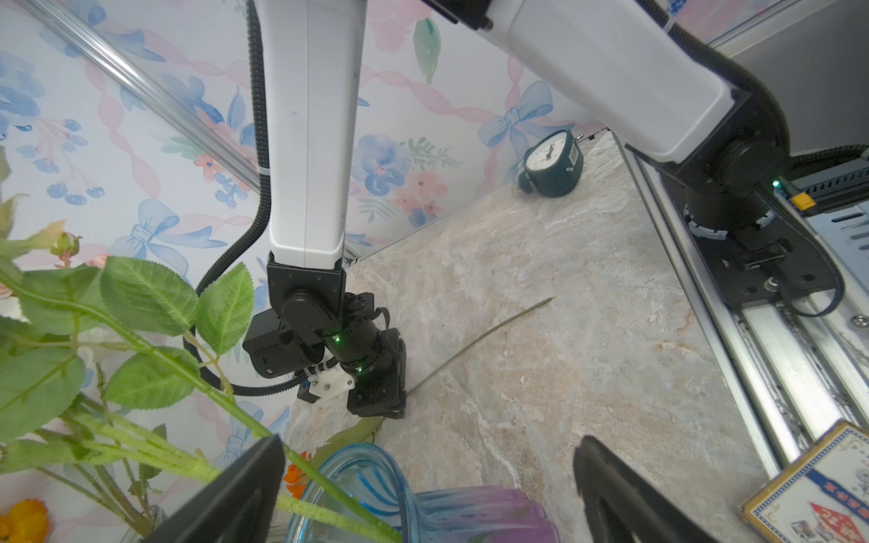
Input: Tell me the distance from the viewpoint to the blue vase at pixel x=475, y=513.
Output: roughly 21.3 centimeters
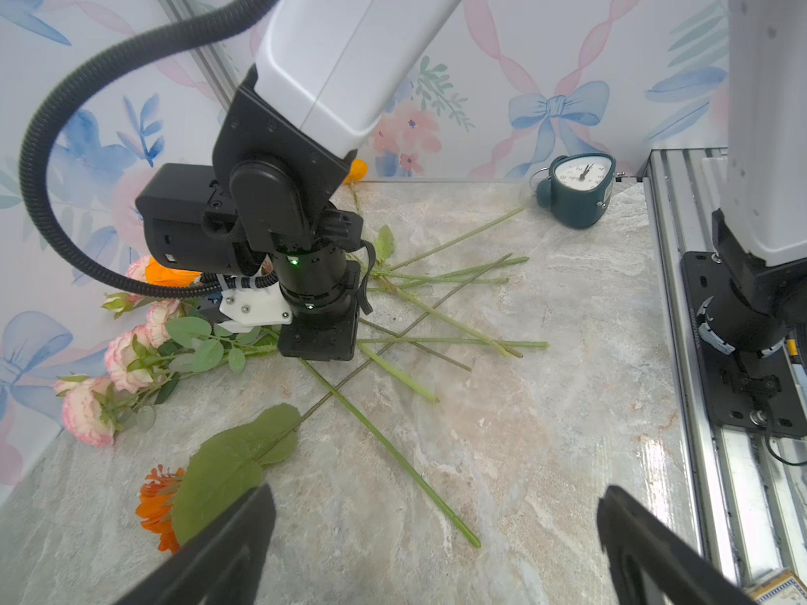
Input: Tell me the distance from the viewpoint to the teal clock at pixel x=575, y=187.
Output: roughly 43.4 centimeters
